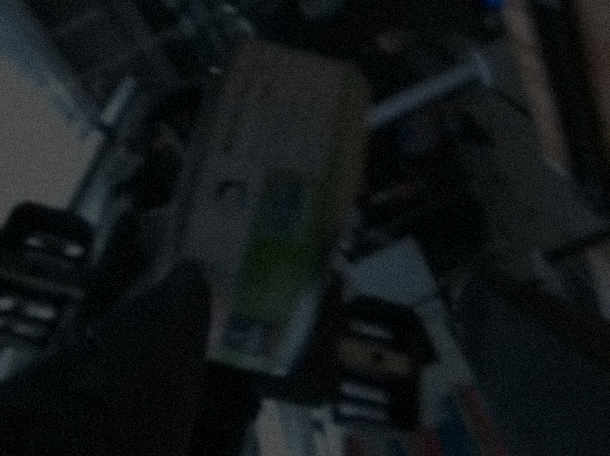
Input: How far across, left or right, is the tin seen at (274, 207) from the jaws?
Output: Left: 12 mm.
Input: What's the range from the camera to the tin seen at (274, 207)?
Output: 132 mm.
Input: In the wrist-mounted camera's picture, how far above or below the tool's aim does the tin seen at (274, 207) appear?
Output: Up: 7 mm.
